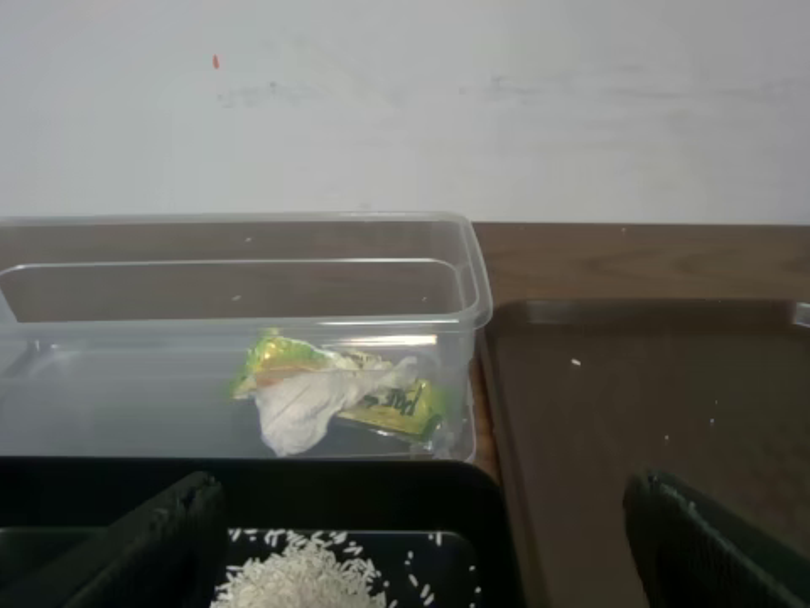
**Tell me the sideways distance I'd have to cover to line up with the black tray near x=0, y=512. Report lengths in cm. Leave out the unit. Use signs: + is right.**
-21.1

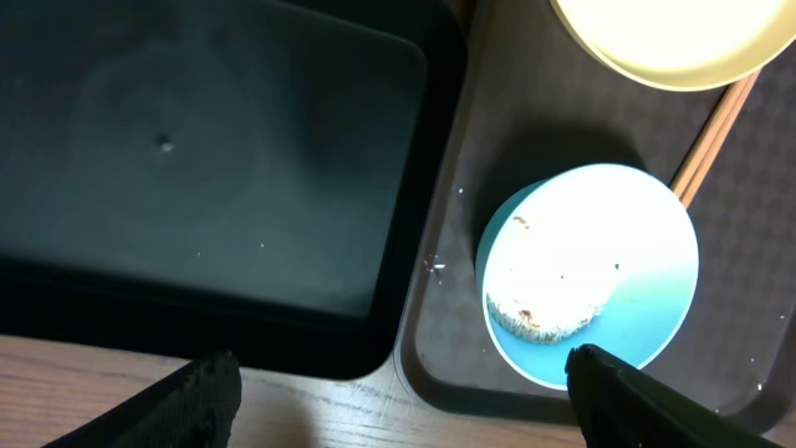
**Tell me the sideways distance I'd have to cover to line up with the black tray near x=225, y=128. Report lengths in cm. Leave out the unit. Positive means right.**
-9.1

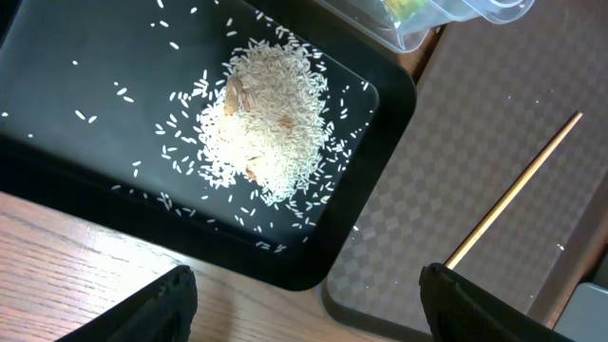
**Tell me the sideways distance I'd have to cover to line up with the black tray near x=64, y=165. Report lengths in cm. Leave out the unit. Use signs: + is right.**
-16.9

